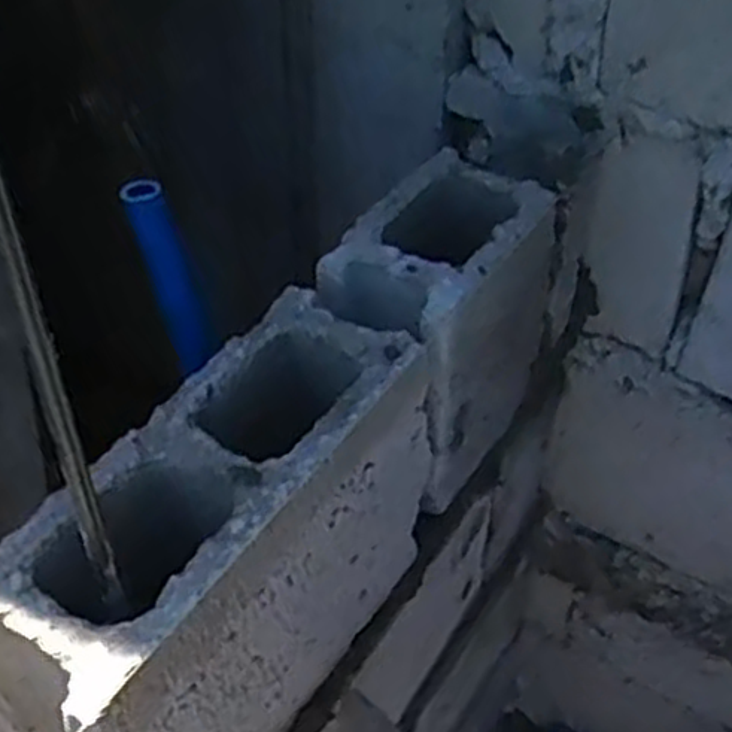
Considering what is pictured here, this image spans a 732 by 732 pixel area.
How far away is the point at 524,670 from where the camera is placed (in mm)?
1226

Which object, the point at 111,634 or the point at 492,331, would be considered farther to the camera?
the point at 492,331

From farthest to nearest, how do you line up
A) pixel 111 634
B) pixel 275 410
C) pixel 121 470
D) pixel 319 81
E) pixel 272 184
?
1. pixel 272 184
2. pixel 319 81
3. pixel 275 410
4. pixel 121 470
5. pixel 111 634

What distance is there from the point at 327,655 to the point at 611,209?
404 mm

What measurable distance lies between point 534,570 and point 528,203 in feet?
1.76

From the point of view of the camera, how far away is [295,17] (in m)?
0.85

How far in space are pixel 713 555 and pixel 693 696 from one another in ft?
0.80

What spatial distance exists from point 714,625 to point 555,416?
27.0 cm

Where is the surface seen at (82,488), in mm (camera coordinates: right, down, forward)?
(-117, 51, 423)

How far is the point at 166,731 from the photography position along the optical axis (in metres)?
0.47

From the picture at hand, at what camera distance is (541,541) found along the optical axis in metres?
1.03

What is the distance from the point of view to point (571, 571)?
1.03 meters

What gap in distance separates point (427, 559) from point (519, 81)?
0.36m

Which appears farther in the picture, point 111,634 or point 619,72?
point 619,72

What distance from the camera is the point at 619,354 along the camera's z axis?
2.765 ft

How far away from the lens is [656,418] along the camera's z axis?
2.805ft

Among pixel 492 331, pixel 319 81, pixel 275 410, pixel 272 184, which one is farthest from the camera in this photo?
pixel 272 184

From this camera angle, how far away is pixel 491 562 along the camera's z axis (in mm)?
883

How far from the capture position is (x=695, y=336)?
0.79 meters

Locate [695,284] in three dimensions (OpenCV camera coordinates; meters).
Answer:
(0.257, -0.064, 0.763)

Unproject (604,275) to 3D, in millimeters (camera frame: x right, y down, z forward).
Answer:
(196, -74, 808)

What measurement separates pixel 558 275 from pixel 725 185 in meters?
0.14

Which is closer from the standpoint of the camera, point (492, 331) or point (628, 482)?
point (492, 331)
